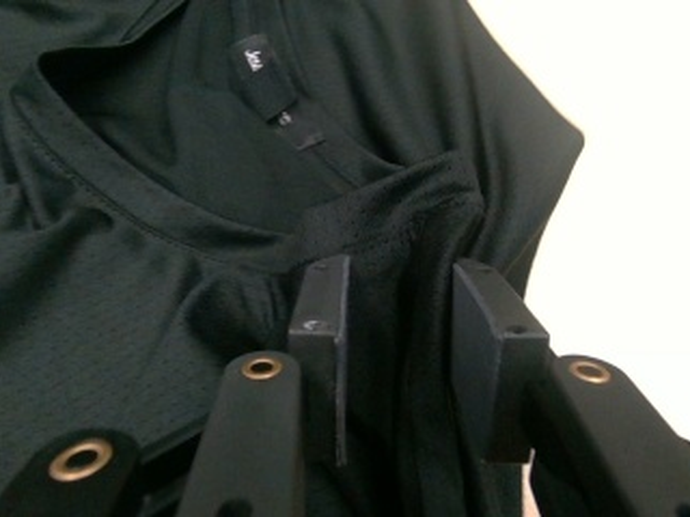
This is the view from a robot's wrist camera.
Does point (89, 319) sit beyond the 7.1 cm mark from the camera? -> Yes
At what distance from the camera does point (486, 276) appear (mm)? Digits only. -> 89
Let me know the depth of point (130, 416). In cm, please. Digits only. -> 9.4
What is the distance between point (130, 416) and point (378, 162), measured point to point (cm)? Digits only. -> 9.2
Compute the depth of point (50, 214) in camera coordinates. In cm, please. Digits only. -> 12.4
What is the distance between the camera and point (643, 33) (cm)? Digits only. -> 18.7
